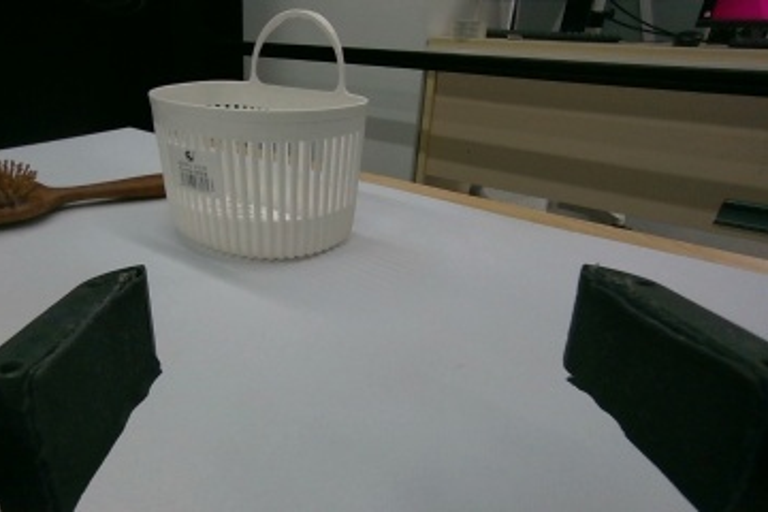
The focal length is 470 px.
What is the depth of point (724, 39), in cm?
126.5
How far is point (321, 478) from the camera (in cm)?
16.7
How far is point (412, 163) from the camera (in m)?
1.537
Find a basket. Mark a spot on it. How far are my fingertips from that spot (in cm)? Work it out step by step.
Where the fingertips would meet: at (355, 282), depth: about 11.2 cm
Basket: at (259, 141), depth: about 27.7 cm
Ahead = object depth - fingertip depth = 27.7 - 11.2 = 16.5 cm
Right of the fingertips: about -4.5 cm
Down from the fingertips: about -7.4 cm
Distance = sqrt(ahead^2 + right^2 + down^2) = sqrt(16.5^2 + (-4.5)^2 + (-7.4)^2) = 18.6 cm
